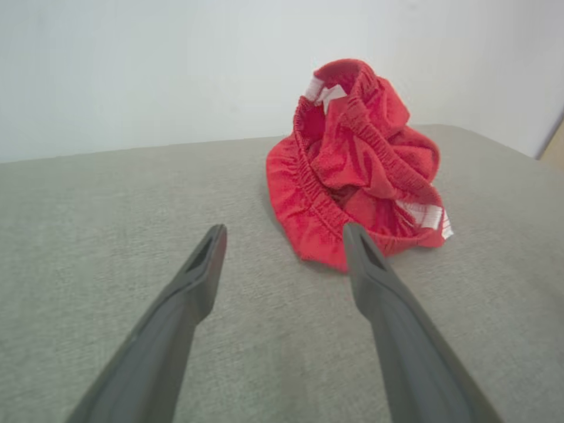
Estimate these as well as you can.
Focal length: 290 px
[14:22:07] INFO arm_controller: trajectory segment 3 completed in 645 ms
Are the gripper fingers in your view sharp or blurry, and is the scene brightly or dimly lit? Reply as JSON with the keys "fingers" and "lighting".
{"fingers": "blurry", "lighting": "bright"}

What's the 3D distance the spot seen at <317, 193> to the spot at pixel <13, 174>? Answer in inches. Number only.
13

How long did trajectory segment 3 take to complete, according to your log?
Trajectory segment 3 took 645 ms to complete.

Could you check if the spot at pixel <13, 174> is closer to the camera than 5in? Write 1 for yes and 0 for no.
0

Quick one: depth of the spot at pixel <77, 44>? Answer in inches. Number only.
17

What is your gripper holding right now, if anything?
My gripper isn't holding anything; its fingers are open and empty.

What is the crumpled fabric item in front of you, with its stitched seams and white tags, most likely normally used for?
Wearing as clothing

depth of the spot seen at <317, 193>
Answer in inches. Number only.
9

